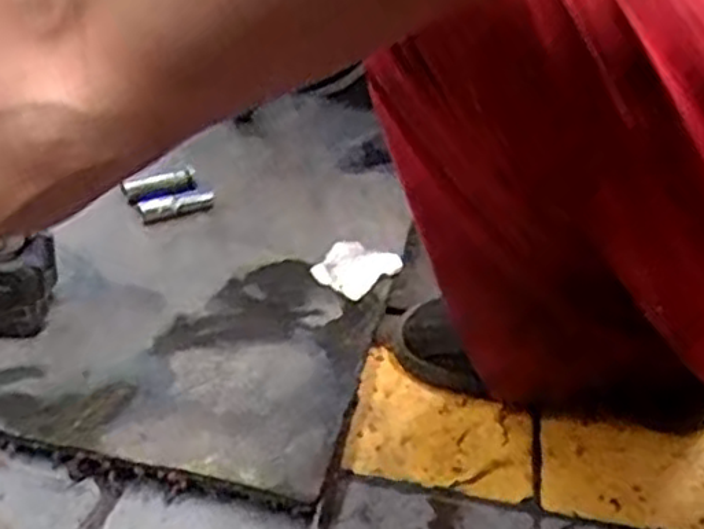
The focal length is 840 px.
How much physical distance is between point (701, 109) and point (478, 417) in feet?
1.181

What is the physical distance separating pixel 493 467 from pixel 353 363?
14.6 centimetres

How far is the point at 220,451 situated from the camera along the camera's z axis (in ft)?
1.999

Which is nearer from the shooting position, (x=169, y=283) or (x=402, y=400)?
(x=402, y=400)

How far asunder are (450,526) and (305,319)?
23.1 cm

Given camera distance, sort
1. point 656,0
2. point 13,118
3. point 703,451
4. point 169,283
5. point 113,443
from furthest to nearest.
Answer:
point 169,283 > point 703,451 > point 113,443 > point 656,0 > point 13,118

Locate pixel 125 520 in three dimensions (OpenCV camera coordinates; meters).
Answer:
(-0.159, 0.179, 0.590)

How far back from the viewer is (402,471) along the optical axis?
2.111ft

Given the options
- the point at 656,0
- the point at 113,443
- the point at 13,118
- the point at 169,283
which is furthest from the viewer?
the point at 169,283

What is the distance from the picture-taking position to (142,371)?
67.9 cm

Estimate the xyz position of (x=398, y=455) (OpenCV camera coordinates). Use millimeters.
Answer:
(36, 149, 654)

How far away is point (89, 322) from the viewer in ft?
2.355

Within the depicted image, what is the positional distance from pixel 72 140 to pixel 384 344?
1.669 ft

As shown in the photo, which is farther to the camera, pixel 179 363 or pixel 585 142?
pixel 179 363

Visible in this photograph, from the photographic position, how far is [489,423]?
69.0cm

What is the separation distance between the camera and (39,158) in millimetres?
266

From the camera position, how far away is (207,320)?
0.744 meters

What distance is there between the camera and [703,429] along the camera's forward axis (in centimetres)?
70.5

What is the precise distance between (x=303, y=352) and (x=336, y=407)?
67 millimetres

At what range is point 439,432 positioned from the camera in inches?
26.70

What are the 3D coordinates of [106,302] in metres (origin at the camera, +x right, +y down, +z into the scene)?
(-0.216, 0.034, 0.741)

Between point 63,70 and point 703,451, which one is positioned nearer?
point 63,70

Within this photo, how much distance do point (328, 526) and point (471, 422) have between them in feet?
0.521
